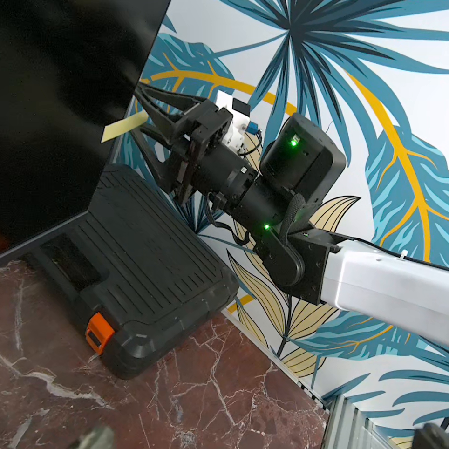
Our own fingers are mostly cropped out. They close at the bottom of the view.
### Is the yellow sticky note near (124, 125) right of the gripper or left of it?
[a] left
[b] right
a

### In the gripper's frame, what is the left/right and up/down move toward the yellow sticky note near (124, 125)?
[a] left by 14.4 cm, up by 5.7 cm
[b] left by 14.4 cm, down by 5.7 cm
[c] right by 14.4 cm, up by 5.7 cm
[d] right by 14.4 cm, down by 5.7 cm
a

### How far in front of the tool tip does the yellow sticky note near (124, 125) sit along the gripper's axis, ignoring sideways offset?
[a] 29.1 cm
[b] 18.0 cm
a

